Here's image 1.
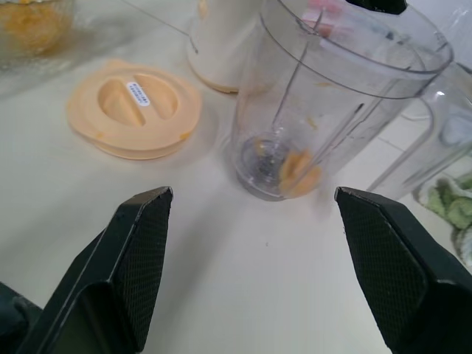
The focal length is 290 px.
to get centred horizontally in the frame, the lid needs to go right.
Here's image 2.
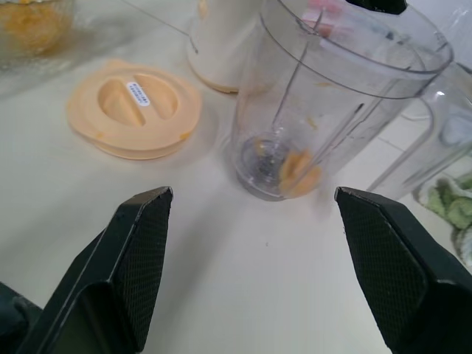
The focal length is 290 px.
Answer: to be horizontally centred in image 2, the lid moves right.
